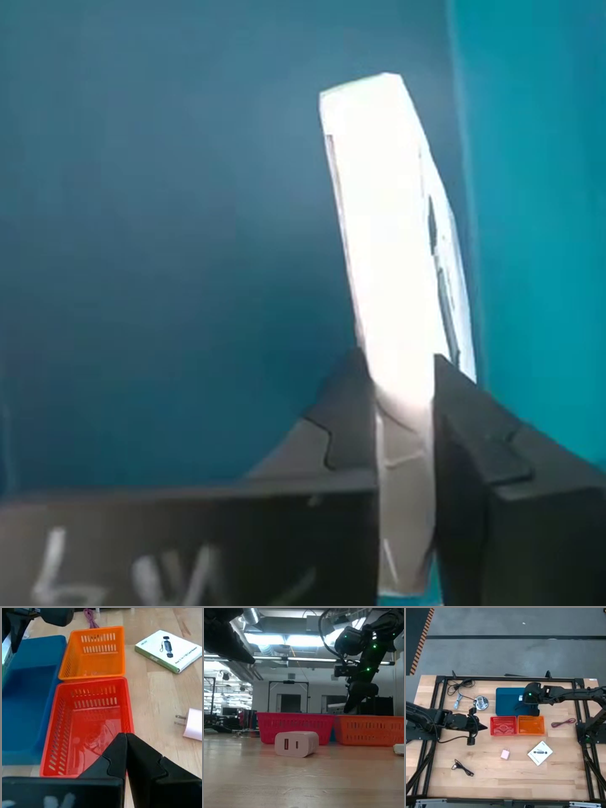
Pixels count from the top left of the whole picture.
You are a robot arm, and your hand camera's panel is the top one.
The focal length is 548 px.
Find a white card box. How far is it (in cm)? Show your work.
Position in the image: (385, 236)
Edge pixels: (377, 74), (433, 530)
Size in the image = √((433 − 377)² + (530 − 74)²) = 459 px
Physical size ≈ 7.5 cm
Distance from the camera = focal length × physical size ÷ size in the image = 548 × 7.5 ÷ 459 = 9.0 cm
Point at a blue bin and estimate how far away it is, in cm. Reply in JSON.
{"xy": [141, 220], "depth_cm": 17.1}
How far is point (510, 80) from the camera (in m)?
0.195
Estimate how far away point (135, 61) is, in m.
0.171
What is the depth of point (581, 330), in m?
0.184
